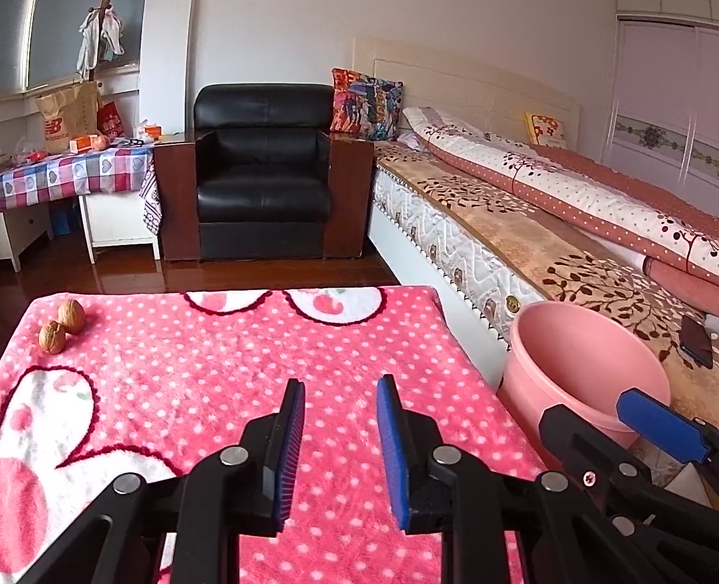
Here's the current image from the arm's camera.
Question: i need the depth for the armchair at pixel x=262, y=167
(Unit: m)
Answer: 1.61

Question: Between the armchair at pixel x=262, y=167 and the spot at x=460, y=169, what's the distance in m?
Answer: 0.92

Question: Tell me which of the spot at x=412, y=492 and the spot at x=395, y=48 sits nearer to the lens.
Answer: spot at x=412, y=492

